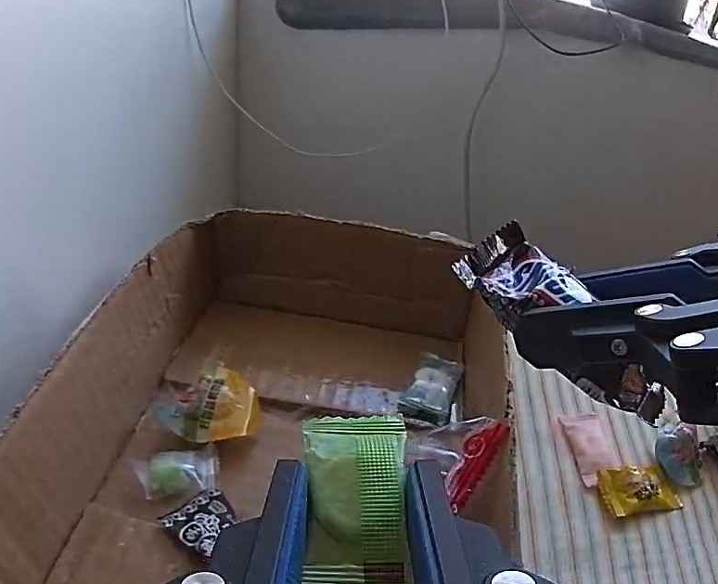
Between the spot at (x=660, y=335) and the yellow packet near (x=220, y=410), the nearer to the camera turns out to be the spot at (x=660, y=335).
The distance from the camera to the pink sachet near (x=588, y=448) is 263 millimetres.
The Euclidean distance from the pink sachet near (x=588, y=448) to the yellow packet near (x=220, y=410) measures 180 millimetres.
Comparing the spot at (x=290, y=551) and the flat green plastic snack packet near (x=354, y=497), the smaller distance from the camera belongs to the spot at (x=290, y=551).
The spot at (x=634, y=549) and the spot at (x=661, y=50) differ in depth, and the closer of them is the spot at (x=634, y=549).
